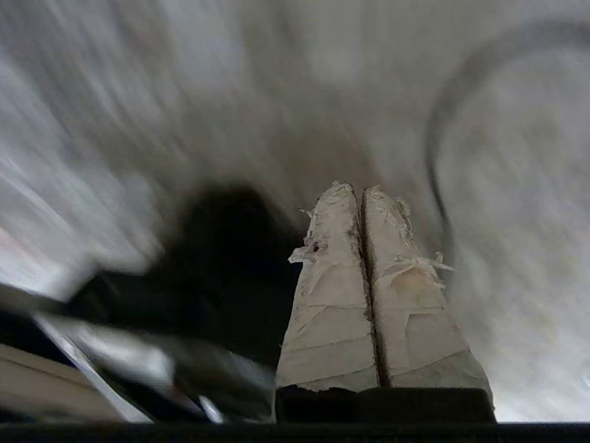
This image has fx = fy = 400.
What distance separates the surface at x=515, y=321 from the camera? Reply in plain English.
Roughly 21 inches from the viewpoint.
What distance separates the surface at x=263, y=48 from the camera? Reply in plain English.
Roughly 16 inches from the viewpoint.
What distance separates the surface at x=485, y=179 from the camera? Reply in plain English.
Roughly 16 inches from the viewpoint.
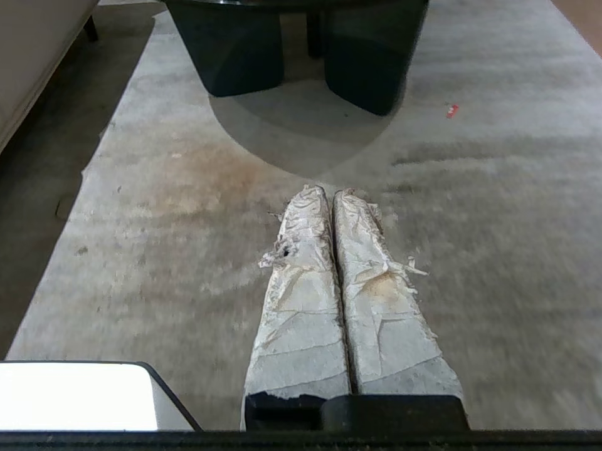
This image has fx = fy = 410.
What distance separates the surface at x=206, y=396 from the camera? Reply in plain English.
Roughly 27 inches from the viewpoint.
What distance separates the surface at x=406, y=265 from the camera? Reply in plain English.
Roughly 32 inches from the viewpoint.
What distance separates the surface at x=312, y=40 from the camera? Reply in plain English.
Roughly 55 inches from the viewpoint.
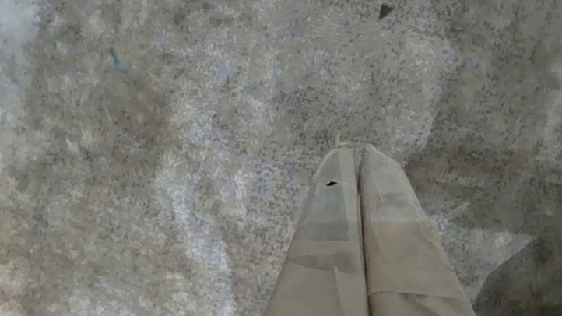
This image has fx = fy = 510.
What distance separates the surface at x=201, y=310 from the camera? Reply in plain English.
Roughly 21 inches from the viewpoint.
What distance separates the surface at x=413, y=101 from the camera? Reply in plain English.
Roughly 18 inches from the viewpoint.
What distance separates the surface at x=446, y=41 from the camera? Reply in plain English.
Roughly 18 inches from the viewpoint.
